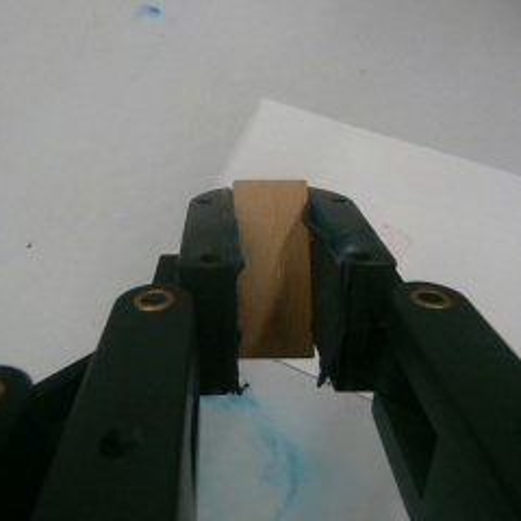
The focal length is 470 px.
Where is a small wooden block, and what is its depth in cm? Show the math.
Location: (272, 281)
Endpoints: (271, 180), (277, 358)
Span in the image = sqrt((277 - 271)**2 + (358 - 180)**2) = 178 px
Physical span ~ 3.9 cm
Depth = focal length * physical span / span in the image = 470 * 3.9 / 178 = 10.3 cm
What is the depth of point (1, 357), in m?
0.175
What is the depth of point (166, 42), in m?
0.222
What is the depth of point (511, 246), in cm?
17.0
